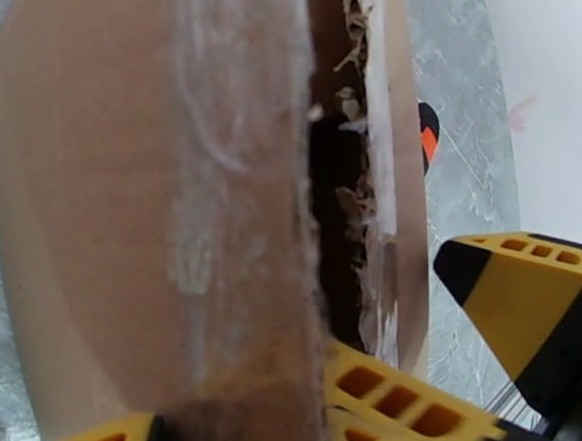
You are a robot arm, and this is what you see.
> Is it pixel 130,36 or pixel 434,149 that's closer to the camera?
pixel 130,36
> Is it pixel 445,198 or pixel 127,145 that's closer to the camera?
pixel 127,145
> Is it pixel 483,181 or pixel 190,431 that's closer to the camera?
pixel 190,431
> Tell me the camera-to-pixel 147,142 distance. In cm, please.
7.3
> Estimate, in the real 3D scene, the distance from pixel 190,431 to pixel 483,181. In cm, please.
52.2
